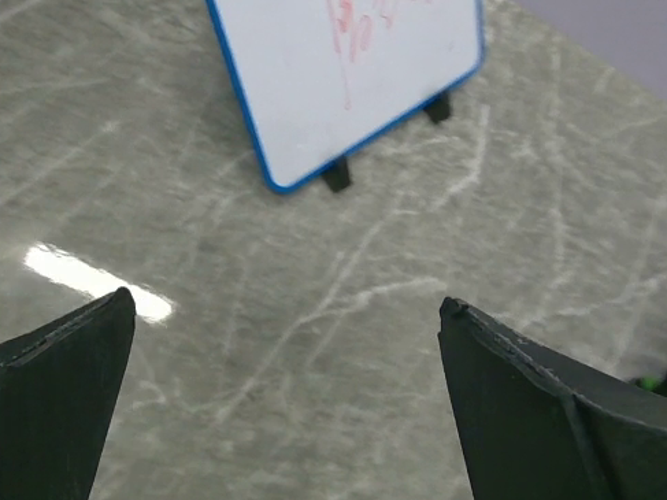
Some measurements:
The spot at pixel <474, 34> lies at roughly 22.3 inches from the camera.
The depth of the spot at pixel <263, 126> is 16.9 inches.
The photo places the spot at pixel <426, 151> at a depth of 22.3 inches.
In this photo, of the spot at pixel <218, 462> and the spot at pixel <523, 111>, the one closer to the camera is the spot at pixel <218, 462>.
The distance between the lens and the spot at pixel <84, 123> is 17.1 inches.
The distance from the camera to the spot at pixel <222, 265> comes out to 17.8 inches.
